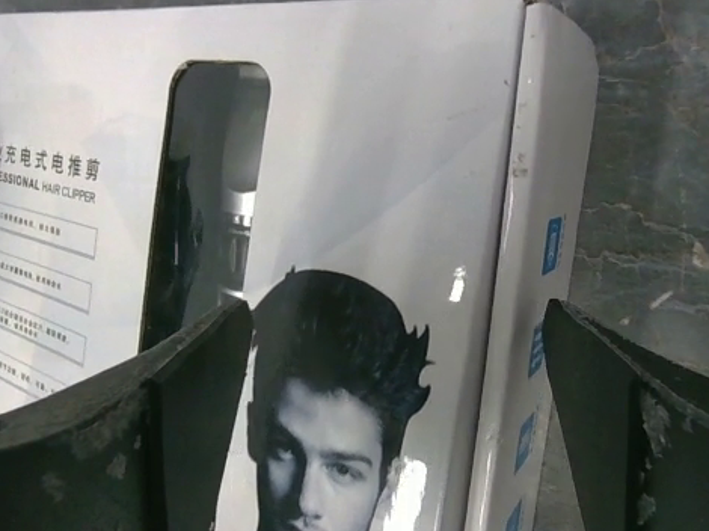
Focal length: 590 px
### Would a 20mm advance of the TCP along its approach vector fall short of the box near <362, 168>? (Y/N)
Y

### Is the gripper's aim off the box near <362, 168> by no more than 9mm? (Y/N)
N

